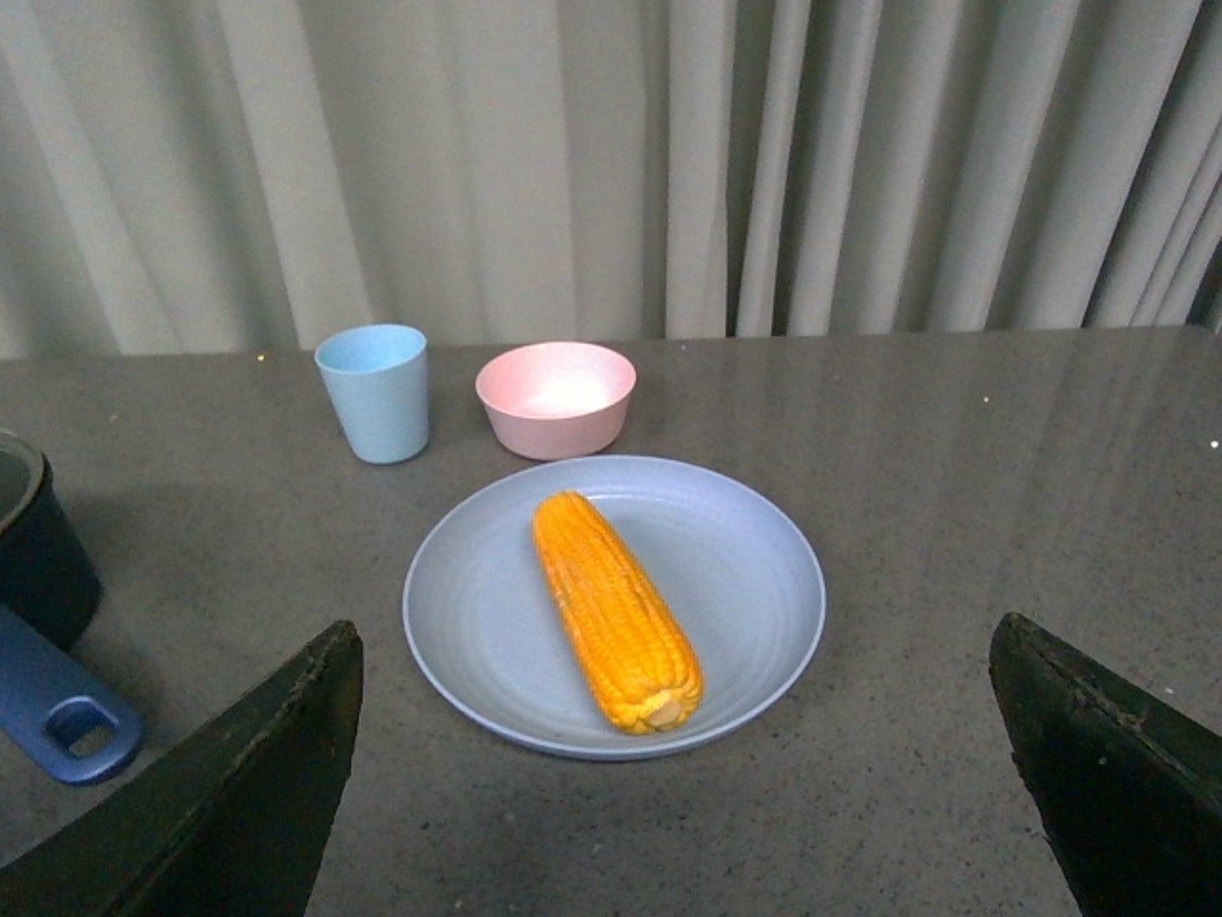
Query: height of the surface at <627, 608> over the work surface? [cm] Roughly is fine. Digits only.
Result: 5
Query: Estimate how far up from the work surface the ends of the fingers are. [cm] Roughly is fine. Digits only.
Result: 23
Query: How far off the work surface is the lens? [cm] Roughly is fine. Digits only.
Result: 30
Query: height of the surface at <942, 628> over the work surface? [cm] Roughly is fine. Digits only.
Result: 0
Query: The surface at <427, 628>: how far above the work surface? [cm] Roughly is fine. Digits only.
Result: 2
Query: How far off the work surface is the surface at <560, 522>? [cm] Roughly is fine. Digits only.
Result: 4
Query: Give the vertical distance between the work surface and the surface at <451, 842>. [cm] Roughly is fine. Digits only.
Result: 0
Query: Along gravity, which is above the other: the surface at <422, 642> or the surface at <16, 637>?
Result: surface at <16, 637>
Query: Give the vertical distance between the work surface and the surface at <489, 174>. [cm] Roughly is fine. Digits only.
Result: 16
